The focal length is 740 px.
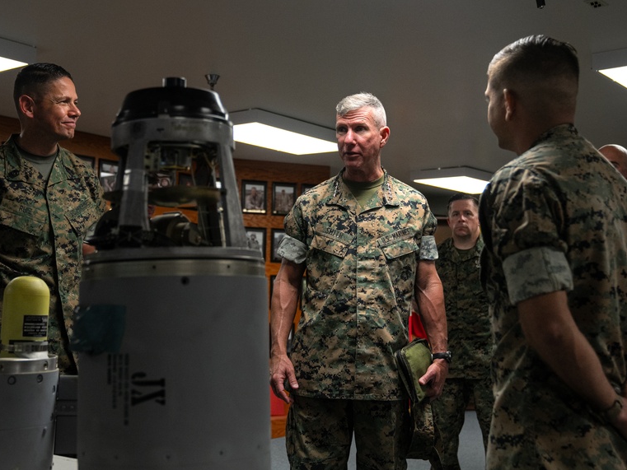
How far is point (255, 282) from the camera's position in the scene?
0.99m

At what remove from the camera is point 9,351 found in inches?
47.8

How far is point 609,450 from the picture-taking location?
4.59ft

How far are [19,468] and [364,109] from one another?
2.08 m

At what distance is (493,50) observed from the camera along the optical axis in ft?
17.0

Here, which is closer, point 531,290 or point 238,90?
point 531,290

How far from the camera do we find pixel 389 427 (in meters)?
2.63

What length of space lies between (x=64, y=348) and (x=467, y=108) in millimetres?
5202

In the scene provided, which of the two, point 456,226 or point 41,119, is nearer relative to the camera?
point 41,119

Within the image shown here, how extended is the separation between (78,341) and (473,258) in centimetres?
451

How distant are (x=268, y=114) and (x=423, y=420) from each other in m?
4.29

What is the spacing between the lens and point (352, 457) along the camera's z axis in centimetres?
641

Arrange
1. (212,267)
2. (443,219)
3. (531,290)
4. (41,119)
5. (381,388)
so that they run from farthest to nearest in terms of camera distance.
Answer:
(443,219), (381,388), (41,119), (531,290), (212,267)

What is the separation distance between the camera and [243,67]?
215 inches

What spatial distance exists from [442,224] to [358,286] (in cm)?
933

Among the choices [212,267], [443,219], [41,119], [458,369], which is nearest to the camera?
[212,267]

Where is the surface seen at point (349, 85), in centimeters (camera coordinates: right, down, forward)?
(29, -121, 592)

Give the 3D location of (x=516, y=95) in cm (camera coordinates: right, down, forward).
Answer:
(43, -30, 159)

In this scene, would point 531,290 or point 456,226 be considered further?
point 456,226

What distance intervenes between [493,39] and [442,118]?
2109mm

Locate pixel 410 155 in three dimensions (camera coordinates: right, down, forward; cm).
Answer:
(114, -93, 866)

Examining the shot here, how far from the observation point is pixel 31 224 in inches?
82.2

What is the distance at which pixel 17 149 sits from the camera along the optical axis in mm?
2199
